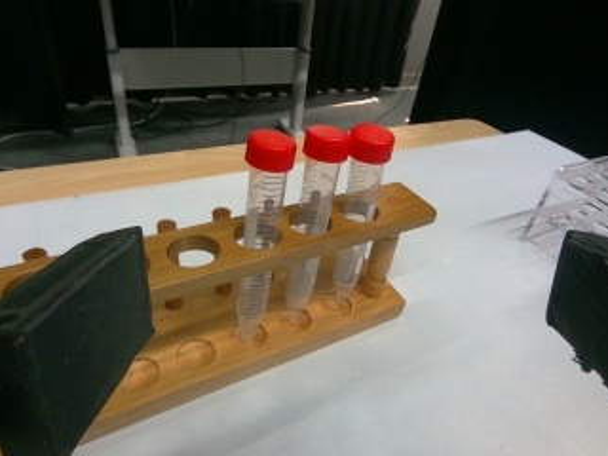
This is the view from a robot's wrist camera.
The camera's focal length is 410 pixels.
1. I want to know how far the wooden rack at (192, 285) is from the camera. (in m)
About 0.170m from the camera.
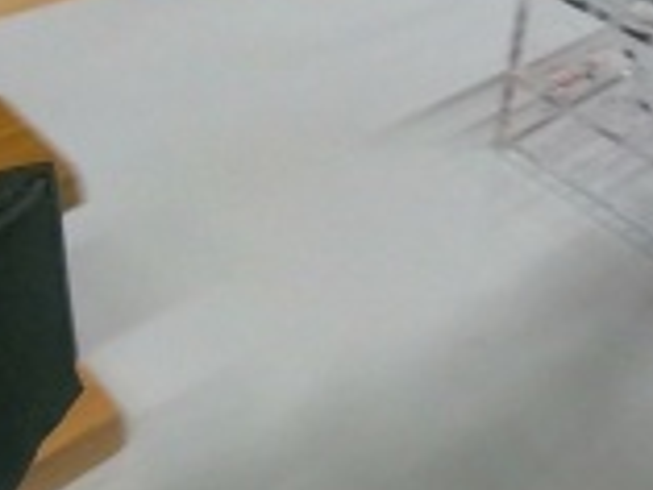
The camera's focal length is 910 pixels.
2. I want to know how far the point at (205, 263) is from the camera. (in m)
About 0.280m from the camera.
